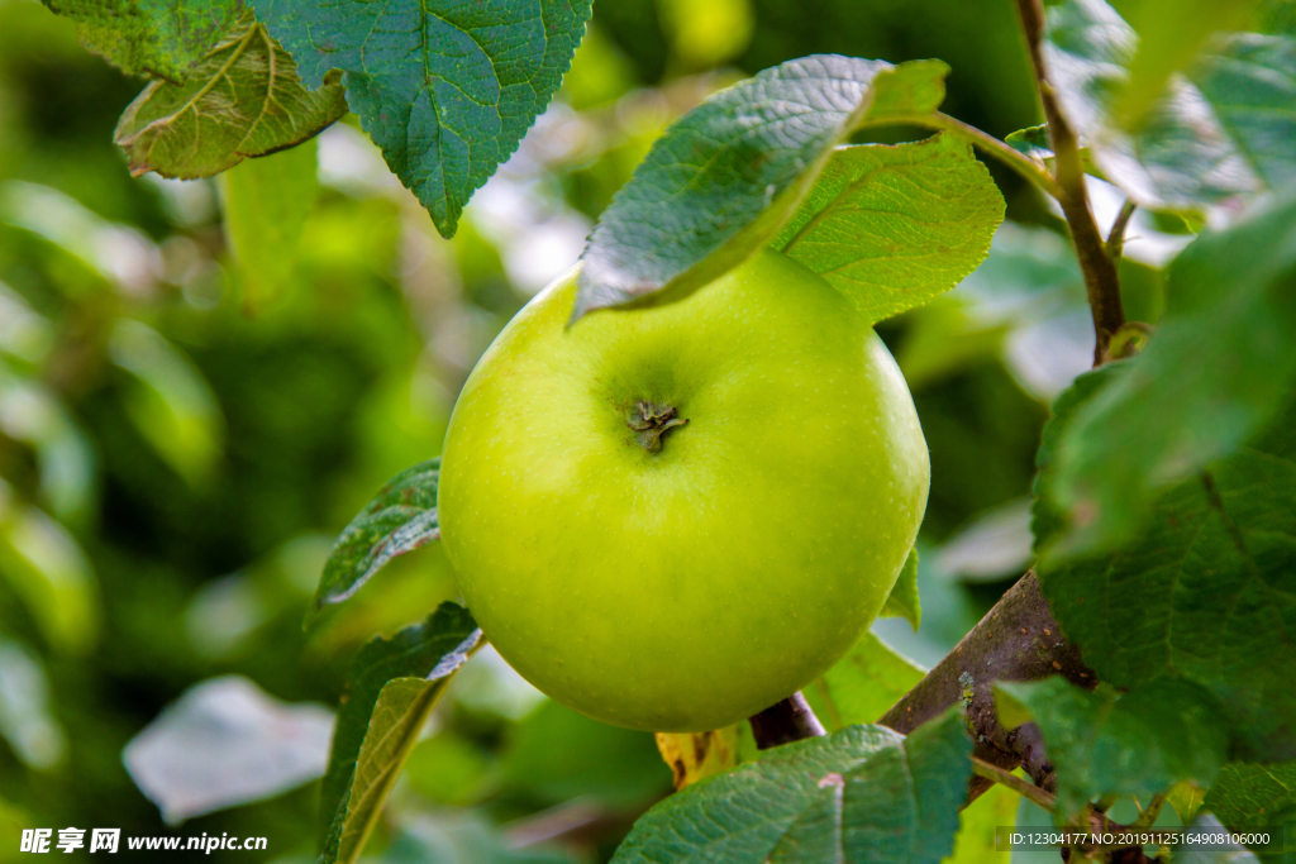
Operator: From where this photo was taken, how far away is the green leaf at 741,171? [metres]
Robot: 0.181 metres.
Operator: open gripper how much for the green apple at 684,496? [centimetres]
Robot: 7.6 centimetres.
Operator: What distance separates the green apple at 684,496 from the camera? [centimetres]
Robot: 20.7 centimetres.
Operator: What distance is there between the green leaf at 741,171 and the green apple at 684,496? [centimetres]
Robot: 5.3 centimetres.
